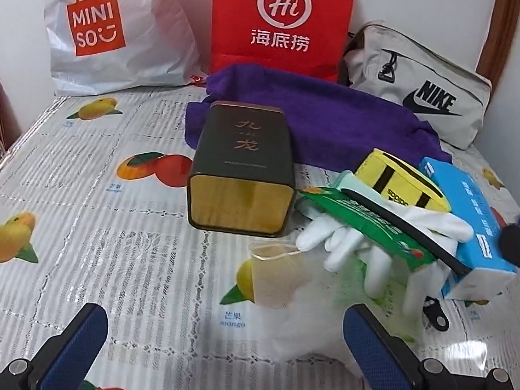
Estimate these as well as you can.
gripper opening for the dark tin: 3.0 in
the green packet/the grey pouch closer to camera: the green packet
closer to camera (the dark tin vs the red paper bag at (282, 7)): the dark tin
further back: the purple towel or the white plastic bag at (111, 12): the purple towel
